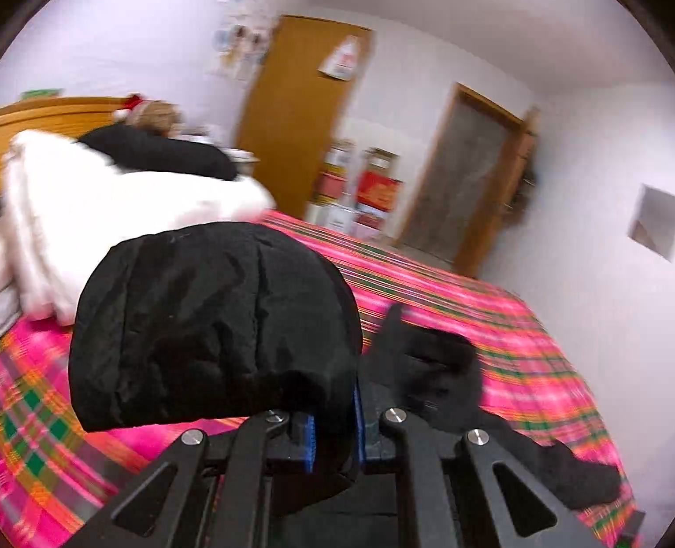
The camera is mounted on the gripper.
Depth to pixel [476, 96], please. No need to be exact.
2.04 metres
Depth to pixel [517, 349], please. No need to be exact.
0.72 metres
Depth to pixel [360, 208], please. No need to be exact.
2.52 metres
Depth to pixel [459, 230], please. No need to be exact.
2.92 metres
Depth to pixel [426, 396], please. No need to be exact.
0.40 metres
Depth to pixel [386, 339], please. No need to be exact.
0.45 metres
